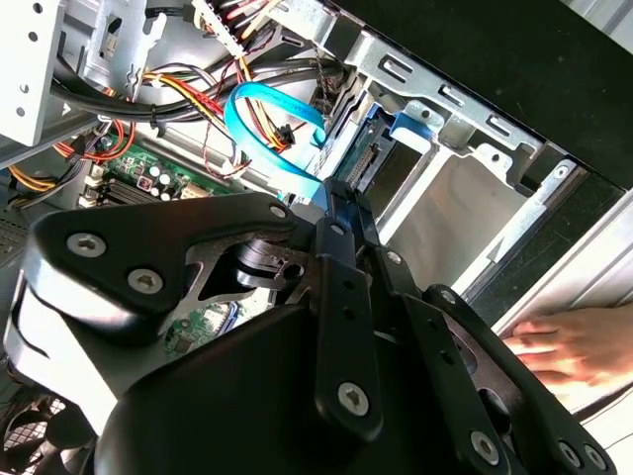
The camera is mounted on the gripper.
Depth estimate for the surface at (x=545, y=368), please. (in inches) 15.0 in
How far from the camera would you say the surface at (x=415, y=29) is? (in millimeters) 126 mm
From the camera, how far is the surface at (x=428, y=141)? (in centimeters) 15.3 cm
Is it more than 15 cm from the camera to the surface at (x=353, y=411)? No
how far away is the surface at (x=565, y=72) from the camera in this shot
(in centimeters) 13.1 cm
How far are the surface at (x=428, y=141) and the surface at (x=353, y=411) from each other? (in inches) 4.6 in
